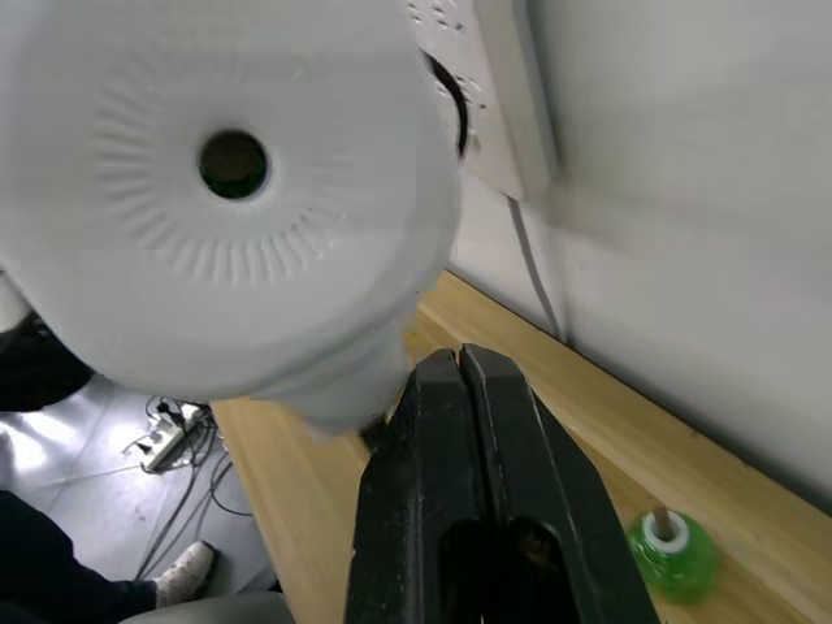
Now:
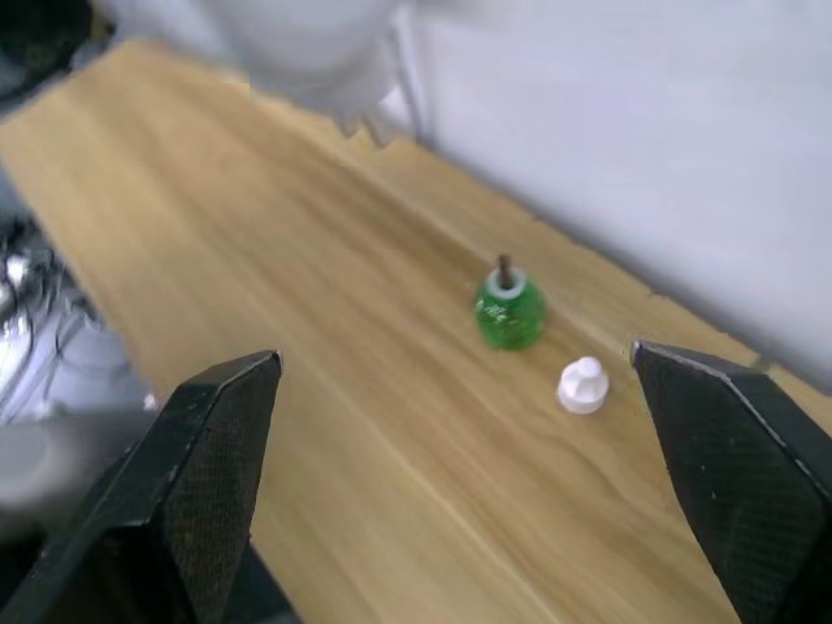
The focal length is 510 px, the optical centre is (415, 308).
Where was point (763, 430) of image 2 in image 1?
on the gripper
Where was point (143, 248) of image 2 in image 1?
[295, 440]
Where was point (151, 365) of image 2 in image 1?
[293, 570]
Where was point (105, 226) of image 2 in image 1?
[266, 414]
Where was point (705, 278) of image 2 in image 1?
out of view
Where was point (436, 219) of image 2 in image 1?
[579, 427]
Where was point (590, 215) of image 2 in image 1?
[761, 429]
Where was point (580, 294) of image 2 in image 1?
[761, 536]
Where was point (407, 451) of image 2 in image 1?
out of view
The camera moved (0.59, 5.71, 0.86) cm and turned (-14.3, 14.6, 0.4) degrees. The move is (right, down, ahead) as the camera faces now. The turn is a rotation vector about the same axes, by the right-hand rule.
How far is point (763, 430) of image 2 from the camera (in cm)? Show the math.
Match in image 1: it moves with the camera, so can't triangulate
Depth ~ 6.6 cm
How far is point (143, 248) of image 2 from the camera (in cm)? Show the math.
Match in image 1: (295, 440)
Lens distortion: small
Corrected for the turn = (295, 440) rotated by (14.3, -14.6, -0.4) degrees = (153, 317)
Shift in y = 317 - 248 = 69 px
Pixels from centre = 317 - 308 = 9 px
Depth = (focal length * move down - pixels from centre * move ahead) / shift = (510 * 5.71 - 9 * 0.86) / 69 = (2912.1 - 7.74) / 69 = 2904.36 / 69 = 42.1 cm
